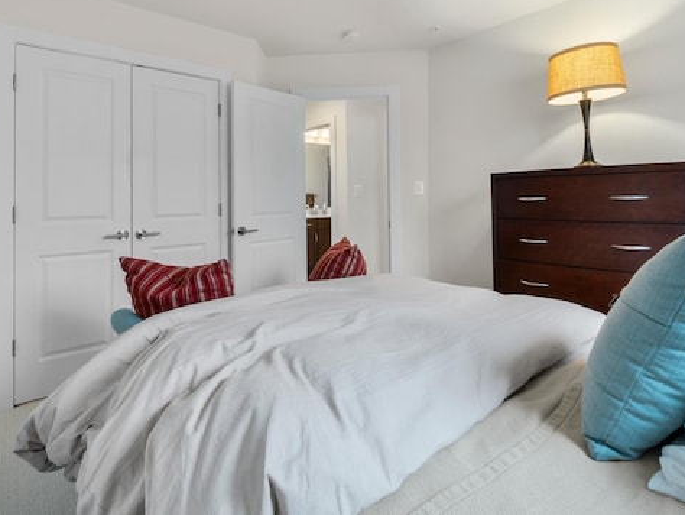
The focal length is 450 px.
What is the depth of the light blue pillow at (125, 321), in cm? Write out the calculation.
Edges: (112, 330), (137, 314)
True size ≈ 11.1 cm
Apparent size = √((137 - 112)² + (330 - 314)²) = 30 px
Distance = focal length · true size / apparent size = 450 · 11.1 / 30 = 166.5 cm
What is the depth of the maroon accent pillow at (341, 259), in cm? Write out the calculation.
Edges: (310, 272), (367, 272)
True size ≈ 27.3 cm
Apparent size = 367 - 310 = 57 px
Distance = focal length · true size / apparent size = 450 · 27.3 / 57 = 215.5 cm
